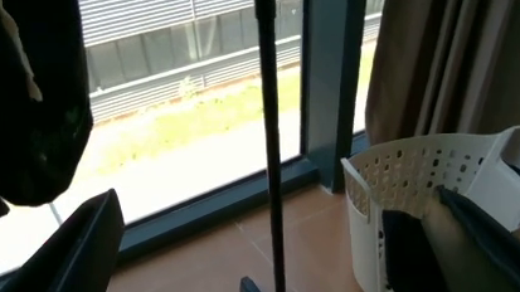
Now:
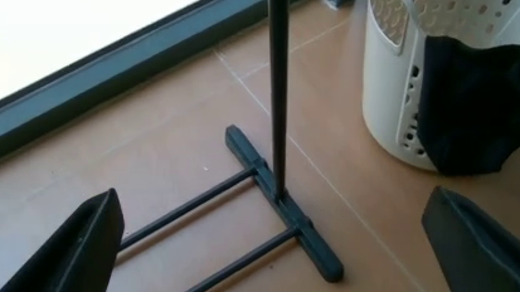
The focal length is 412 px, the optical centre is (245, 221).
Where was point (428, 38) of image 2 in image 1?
[384, 211]
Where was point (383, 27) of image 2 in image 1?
[356, 204]
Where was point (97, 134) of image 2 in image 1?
[135, 280]
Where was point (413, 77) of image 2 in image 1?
[380, 238]
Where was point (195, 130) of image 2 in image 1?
[215, 280]
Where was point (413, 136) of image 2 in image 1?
[390, 287]
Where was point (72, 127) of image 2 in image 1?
[115, 274]
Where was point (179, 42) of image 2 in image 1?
[207, 214]
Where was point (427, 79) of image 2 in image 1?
[387, 240]
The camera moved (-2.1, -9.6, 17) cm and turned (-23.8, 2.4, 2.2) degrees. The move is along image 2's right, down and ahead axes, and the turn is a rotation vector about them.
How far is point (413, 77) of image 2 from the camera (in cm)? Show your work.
Match in image 1: (380, 238)
Lens distortion: small
Corrected for the turn = (380, 238) rotated by (23.8, -2.4, -2.2) degrees = (367, 55)
Disparity in x = 367 - 413 = -46 px
Pixels from centre = 367 - 245 = 122 px
Depth = (focal length × move right - pixels from centre × move ahead) / disparity = (412 × (-2.1) - 122 × 17) / (-46) = (-865.2 - 2074) / (-46) = -2939.2 / (-46) = 63.9 cm
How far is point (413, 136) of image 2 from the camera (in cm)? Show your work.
Match in image 1: (390, 287)
Lens distortion: small
Corrected for the turn = (390, 287) rotated by (23.8, -2.4, -2.2) degrees = (373, 108)
Disparity in x = 373 - 413 = -40 px
Pixels from centre = 373 - 245 = 128 px
Depth = (focal length × move right - pixels from centre × move ahead) / disparity = (412 × (-2.1) - 128 × 17) / (-40) = (-865.2 - 2176) / (-40) = -3041.2 / (-40) = 76.0 cm
